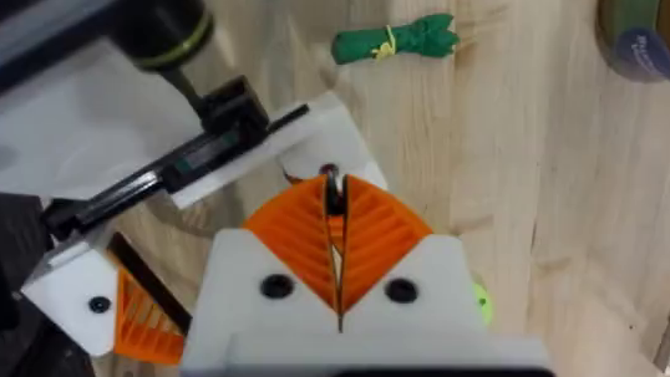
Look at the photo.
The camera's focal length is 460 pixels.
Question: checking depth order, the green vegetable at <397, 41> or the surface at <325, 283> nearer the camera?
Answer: the surface at <325, 283>

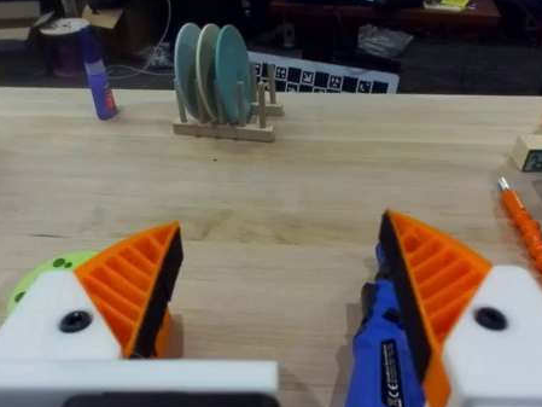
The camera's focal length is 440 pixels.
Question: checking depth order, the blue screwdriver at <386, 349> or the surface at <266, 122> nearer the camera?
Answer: the blue screwdriver at <386, 349>

